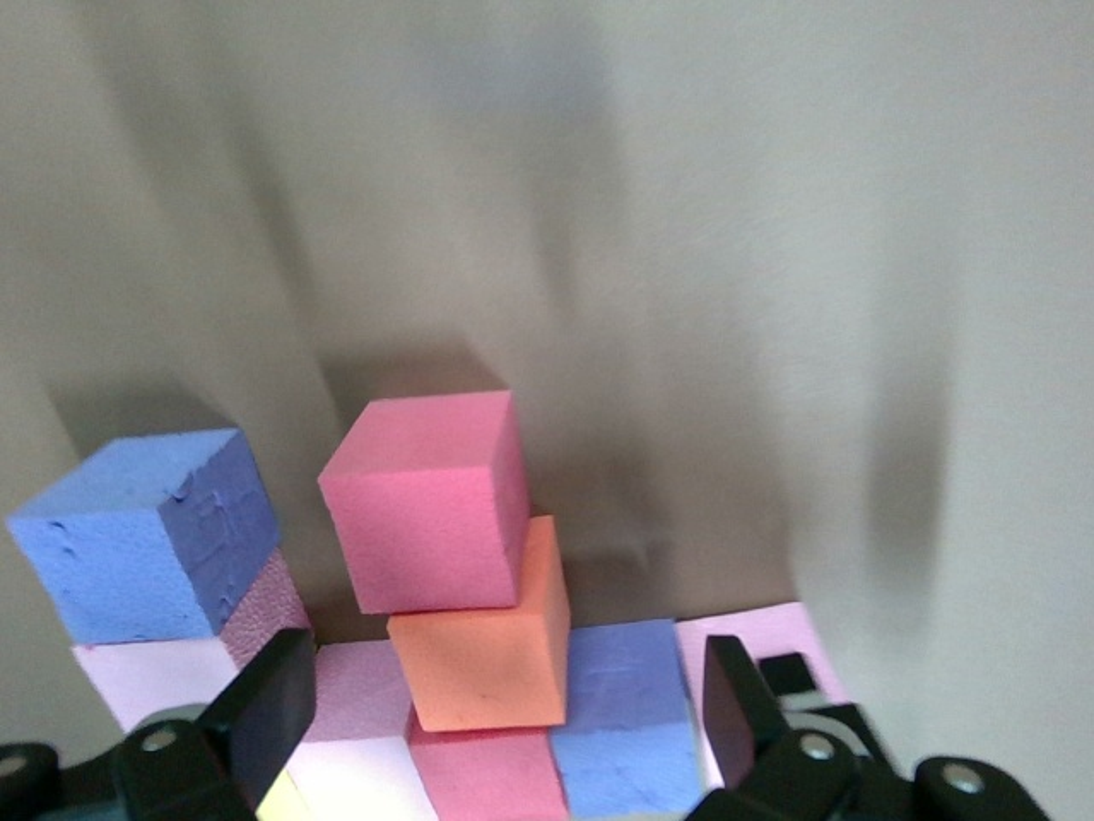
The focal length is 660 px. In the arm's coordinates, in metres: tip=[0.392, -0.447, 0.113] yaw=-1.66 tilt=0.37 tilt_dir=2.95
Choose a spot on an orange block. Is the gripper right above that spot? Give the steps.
Orange block: at (484, 667)
Going straight down, the gripper lands at: (538, 436)
Gap right in the image ≈ -0.019 m
Gap up in the image ≈ -0.068 m
Image right, in the arm's axes = (cos(yaw), sin(yaw)) = (cos(-1.66), sin(-1.66)) = (-0.089, -0.996)
Image up, in the arm's axes = (-sin(yaw), cos(yaw)) = (0.996, -0.089)
Move = gap right × image right + gap up × image up = -0.019 × (-0.089, -0.996) + (-0.068) × (0.996, -0.089) = (-0.066, 0.025) m
Target = tip + move = (0.392, -0.447) + (-0.066, 0.025) = (0.326, -0.422) m
Length of the move = √((-0.066)² + 0.025²) = 0.071 m
Lined up (within 0.02 m)? 0.071 ≥ 0.02, so no
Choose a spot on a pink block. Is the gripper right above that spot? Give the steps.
Pink block: at (423, 483)
Going straight down, the gripper lands at: (538, 436)
Gap right in the image ≈ -0.034 m
Gap up in the image ≈ 0.014 m, ignoring height (the point only appears below the landing spot because of the viewpoint)
Image right, in the arm's axes = (cos(yaw), sin(yaw)) = (cos(-1.66), sin(-1.66)) = (-0.089, -0.996)
Image up, in the arm's axes = (-sin(yaw), cos(yaw)) = (0.996, -0.089)
Move = gap right × image right + gap up × image up = -0.034 × (-0.089, -0.996) + 0.014 × (0.996, -0.089) = (0.017, 0.033) m
Target = tip + move = (0.392, -0.447) + (0.017, 0.033) = (0.409, -0.414) m
Length of the move = √(0.017² + 0.033²) = 0.037 m
Lined up (within 0.02 m)? 0.037 ≥ 0.02, so no
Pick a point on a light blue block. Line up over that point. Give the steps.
Light blue block: at (146, 546)
Going straight down, the gripper lands at: (538, 436)
Gap right in the image ≈ -0.137 m
Gap up in the image ≈ -0.013 m
Image right, in the arm's axes = (cos(yaw), sin(yaw)) = (cos(-1.66), sin(-1.66)) = (-0.089, -0.996)
Image up, in the arm's axes = (-sin(yaw), cos(yaw)) = (0.996, -0.089)
Move = gap right × image right + gap up × image up = -0.137 × (-0.089, -0.996) + (-0.013) × (0.996, -0.089) = (-0.001, 0.138) m
Target = tip + move = (0.392, -0.447) + (-0.001, 0.138) = (0.391, -0.309) m
Length of the move = √((-0.001)² + 0.138²) = 0.138 m
Lined up to begin with (within 0.02 m)? 0.138 ≥ 0.02, so no
